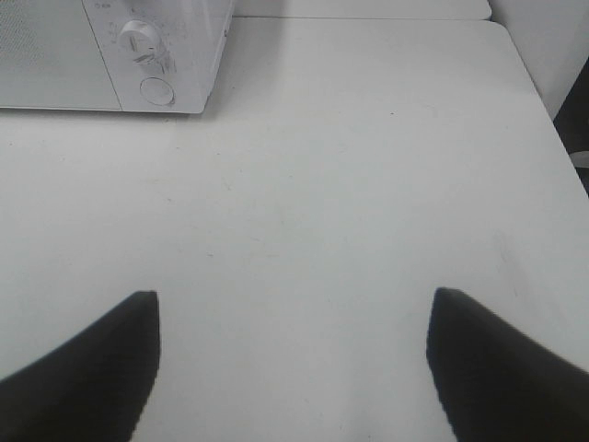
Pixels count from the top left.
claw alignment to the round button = Left by 140 millimeters / up by 9 millimeters.
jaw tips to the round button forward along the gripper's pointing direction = 411 millimeters.
